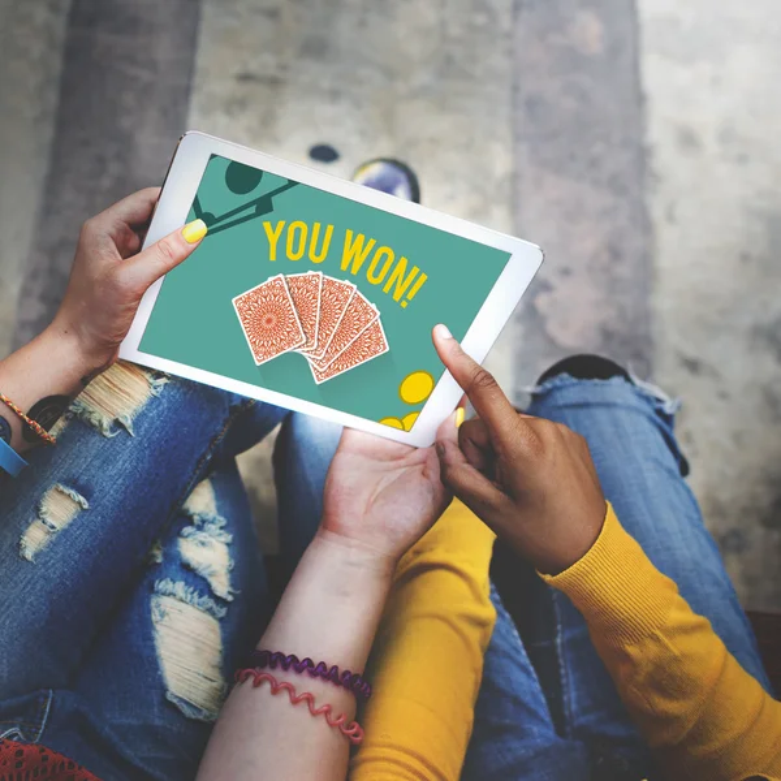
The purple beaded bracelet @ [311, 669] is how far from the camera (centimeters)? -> Its depth is about 60.8 cm.
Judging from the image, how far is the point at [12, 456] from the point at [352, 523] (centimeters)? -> It's about 21.2 cm.
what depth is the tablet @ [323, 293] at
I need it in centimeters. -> Its depth is about 66.6 cm.
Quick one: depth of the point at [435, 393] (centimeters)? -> Approximately 69.5 cm.
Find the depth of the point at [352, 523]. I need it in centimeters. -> Roughly 65.9 cm from the viewpoint.
